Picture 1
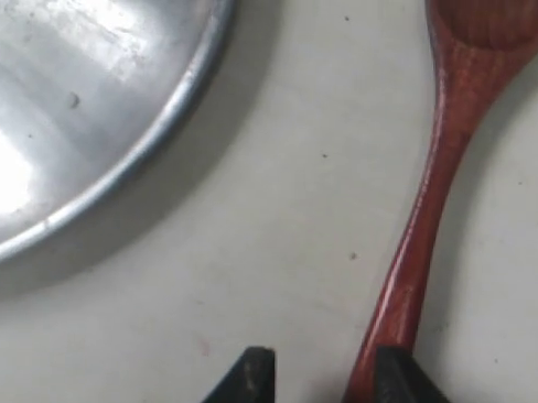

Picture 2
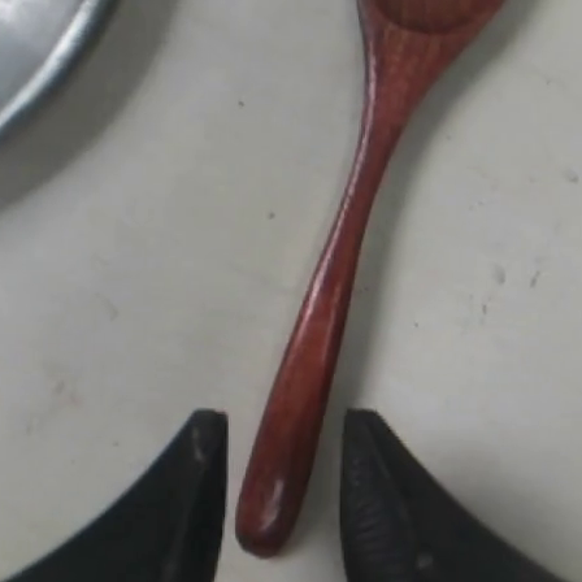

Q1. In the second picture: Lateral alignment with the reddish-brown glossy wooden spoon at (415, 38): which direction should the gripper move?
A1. right

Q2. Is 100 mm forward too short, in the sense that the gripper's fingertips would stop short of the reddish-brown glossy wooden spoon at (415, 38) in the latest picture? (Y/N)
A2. N

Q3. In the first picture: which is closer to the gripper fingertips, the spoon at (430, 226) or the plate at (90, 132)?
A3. spoon

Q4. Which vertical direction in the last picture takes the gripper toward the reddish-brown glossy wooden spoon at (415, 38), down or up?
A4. up

